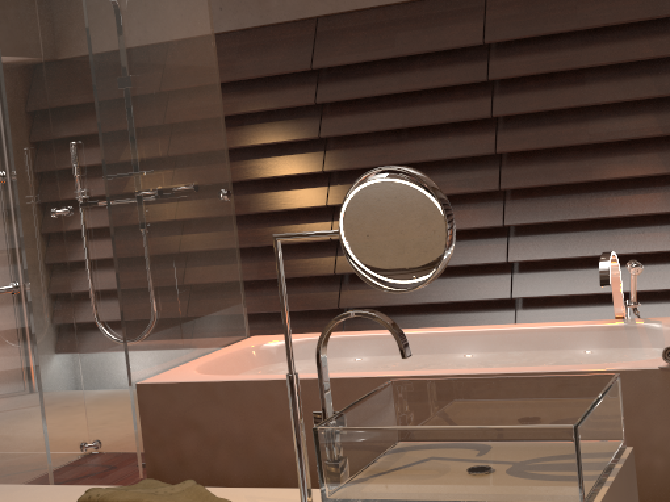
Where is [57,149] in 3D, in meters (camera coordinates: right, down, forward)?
(-1.25, -0.46, 5.24)

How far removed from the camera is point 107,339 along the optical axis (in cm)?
525

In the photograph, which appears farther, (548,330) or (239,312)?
(239,312)

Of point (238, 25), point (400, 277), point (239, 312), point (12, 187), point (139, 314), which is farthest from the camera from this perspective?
point (238, 25)

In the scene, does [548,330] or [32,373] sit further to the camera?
[548,330]

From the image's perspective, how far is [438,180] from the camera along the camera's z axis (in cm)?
618

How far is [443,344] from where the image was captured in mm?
4521

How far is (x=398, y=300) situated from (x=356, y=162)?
0.78 meters

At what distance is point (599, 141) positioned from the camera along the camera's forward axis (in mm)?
5776

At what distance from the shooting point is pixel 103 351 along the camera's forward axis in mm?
5266

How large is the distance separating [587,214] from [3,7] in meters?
2.97

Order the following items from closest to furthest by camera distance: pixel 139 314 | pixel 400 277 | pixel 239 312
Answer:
pixel 400 277 < pixel 139 314 < pixel 239 312

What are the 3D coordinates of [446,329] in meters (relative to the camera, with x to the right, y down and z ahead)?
(0.43, 0.30, 4.55)

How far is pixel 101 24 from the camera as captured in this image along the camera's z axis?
4.12 meters

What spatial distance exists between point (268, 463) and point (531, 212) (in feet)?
8.32

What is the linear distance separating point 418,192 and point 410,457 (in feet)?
1.31

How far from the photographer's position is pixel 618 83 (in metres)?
5.75

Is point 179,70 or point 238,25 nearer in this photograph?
point 179,70

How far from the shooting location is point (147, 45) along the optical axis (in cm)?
439

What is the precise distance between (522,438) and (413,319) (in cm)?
468

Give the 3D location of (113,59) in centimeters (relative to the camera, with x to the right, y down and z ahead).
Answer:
(-80, -69, 418)

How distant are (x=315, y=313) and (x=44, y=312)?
189cm

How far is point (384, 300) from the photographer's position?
20.8 feet
